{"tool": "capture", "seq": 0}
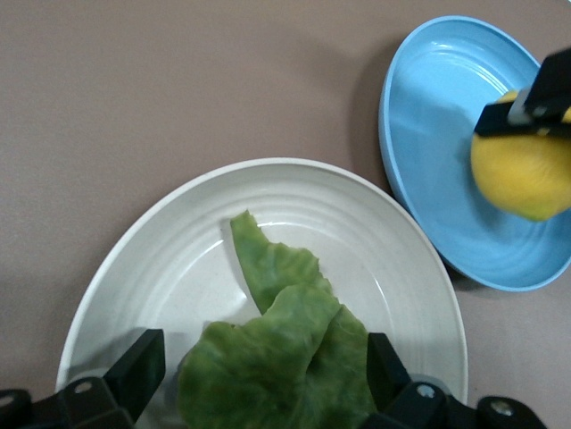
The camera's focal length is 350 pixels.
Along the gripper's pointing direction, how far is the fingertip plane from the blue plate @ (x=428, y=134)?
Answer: 9.1cm.
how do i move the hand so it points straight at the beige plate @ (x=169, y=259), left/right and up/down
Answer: Left: 4.4cm, up: 4.4cm.
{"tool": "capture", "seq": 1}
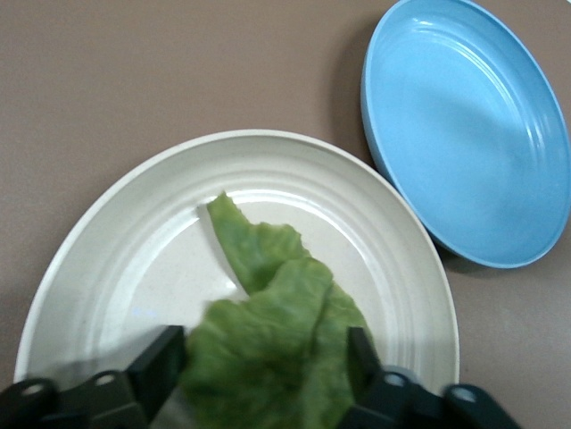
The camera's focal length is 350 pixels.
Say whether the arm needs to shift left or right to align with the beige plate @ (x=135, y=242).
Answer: Left.
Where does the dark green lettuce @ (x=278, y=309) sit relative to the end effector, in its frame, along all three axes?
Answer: Right: 0.6cm, up: 2.4cm, back: 1.1cm.
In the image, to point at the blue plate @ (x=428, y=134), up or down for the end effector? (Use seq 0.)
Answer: Up.
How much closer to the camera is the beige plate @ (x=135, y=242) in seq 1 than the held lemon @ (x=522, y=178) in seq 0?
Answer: 5.8cm.
